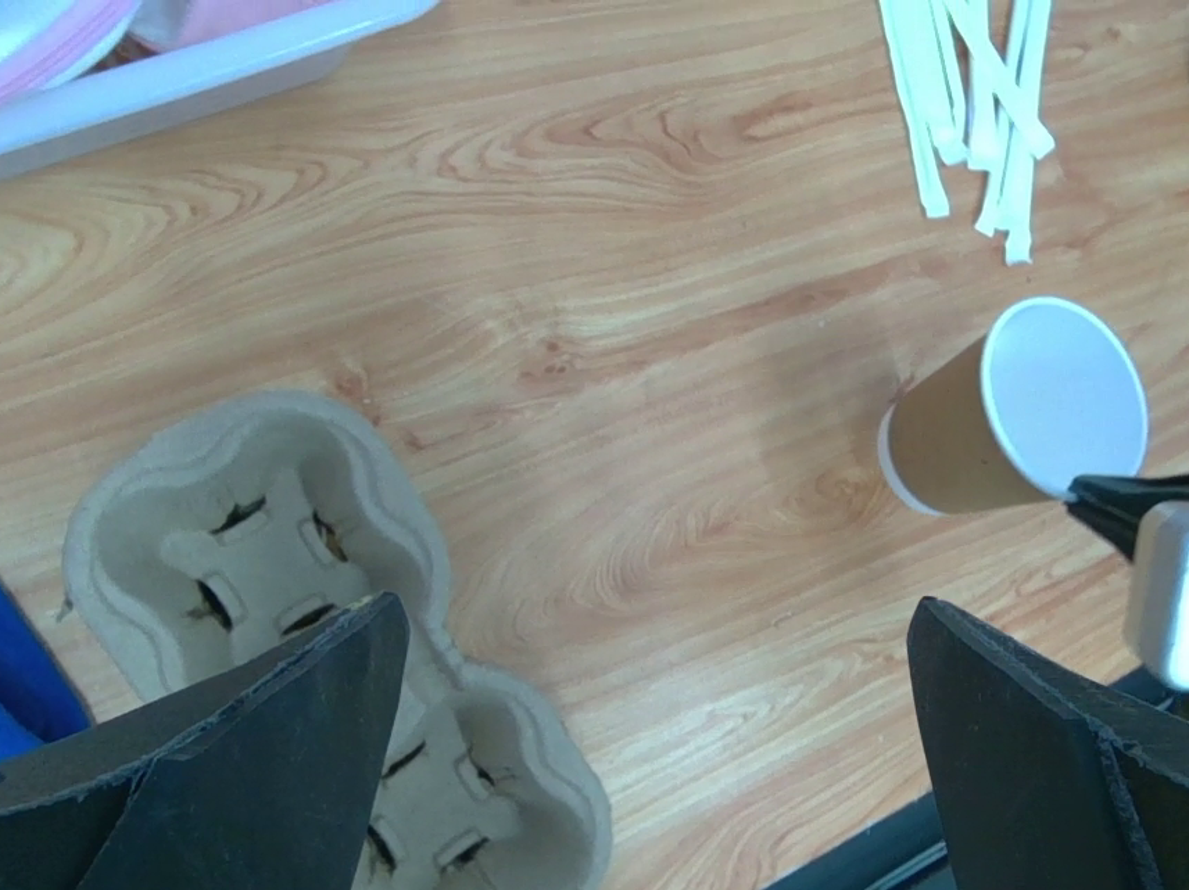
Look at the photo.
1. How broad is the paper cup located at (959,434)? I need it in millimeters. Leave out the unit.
69
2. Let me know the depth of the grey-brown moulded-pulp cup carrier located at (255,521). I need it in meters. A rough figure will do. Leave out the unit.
0.33
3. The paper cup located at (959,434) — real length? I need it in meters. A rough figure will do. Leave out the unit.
0.12
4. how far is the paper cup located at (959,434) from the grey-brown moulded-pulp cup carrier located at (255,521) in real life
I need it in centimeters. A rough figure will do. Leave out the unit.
28
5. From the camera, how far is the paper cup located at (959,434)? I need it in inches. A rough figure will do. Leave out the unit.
15
